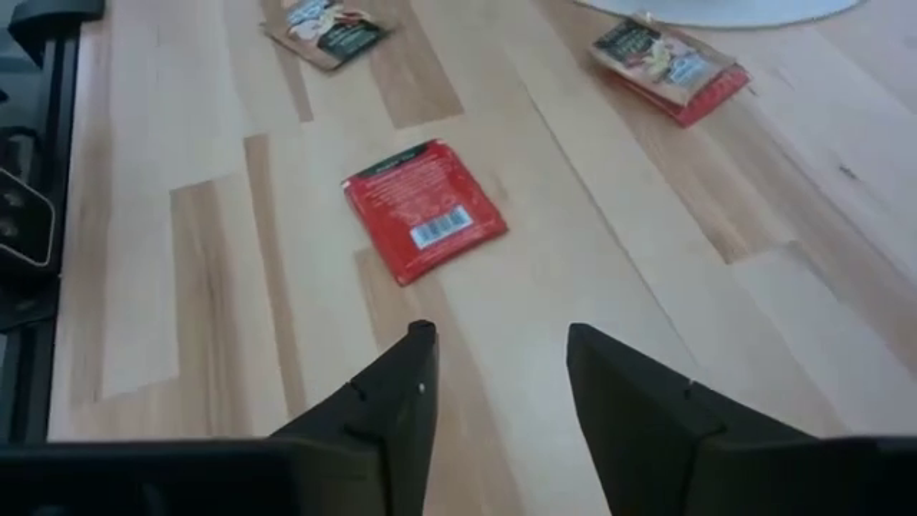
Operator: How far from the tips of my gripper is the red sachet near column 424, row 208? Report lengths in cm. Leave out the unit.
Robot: 14.7
